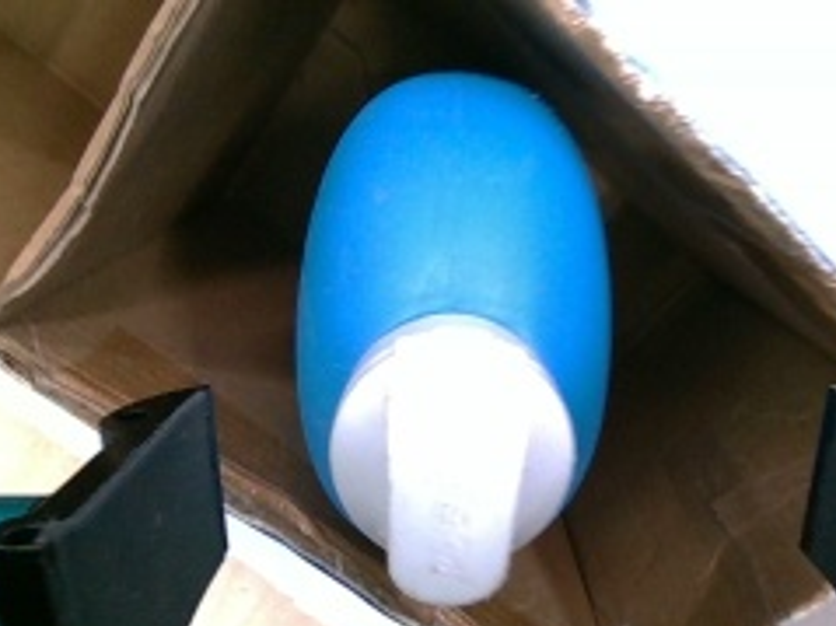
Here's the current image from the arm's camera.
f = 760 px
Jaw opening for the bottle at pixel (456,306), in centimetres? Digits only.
5
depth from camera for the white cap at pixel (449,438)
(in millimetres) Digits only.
92
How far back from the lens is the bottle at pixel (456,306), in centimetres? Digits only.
11
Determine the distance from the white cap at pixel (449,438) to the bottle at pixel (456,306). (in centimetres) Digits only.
3
